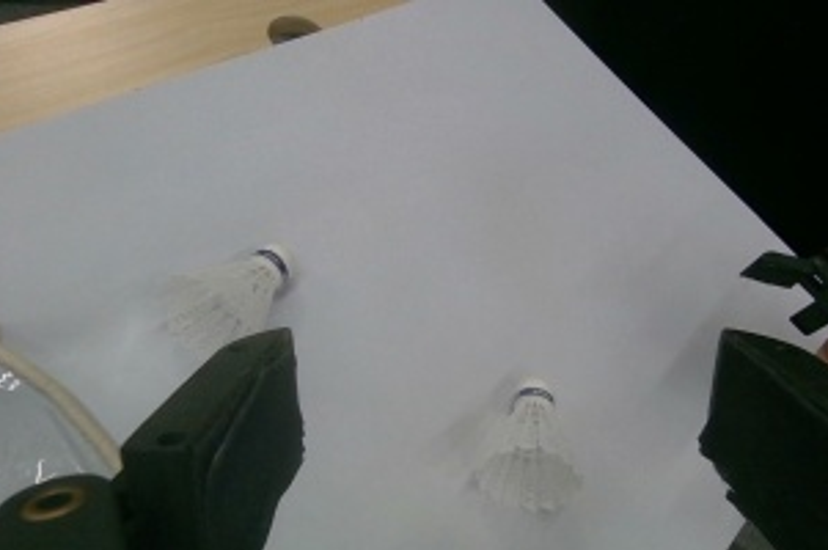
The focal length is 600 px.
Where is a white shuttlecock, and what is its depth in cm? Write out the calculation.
Pixel: (526, 474)
Edges: (518, 505), (555, 402)
Size in pixels = √((555 − 518)² + (505 − 402)²) = 109 px
Physical size ≈ 6.8 cm
Depth = focal length × physical size / size in pixels = 600 × 6.8 / 109 = 37.4 cm
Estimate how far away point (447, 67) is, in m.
0.514
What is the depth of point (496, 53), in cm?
54.1
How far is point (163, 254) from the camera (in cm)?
36.3
